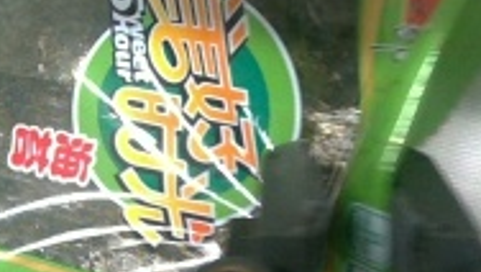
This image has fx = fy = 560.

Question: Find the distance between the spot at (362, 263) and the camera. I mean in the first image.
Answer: 7.8 centimetres

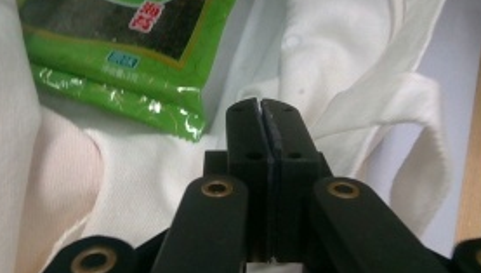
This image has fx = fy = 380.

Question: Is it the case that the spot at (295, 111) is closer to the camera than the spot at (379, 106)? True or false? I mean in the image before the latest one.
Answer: False

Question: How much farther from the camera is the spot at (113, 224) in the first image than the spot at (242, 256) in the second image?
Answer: 5.2 centimetres

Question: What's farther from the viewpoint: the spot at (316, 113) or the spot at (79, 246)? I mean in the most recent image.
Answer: The spot at (316, 113)

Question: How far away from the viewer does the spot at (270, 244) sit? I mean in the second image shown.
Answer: 8.7 centimetres

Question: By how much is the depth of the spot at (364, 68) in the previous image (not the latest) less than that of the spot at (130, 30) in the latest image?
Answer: 7.3 centimetres

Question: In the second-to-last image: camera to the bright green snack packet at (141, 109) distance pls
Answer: 11.6 centimetres

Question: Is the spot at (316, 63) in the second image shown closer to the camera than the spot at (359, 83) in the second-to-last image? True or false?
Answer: False

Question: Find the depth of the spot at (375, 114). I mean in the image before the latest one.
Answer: 8.1 centimetres

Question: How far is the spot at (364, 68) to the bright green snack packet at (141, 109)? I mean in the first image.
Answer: 4.6 centimetres

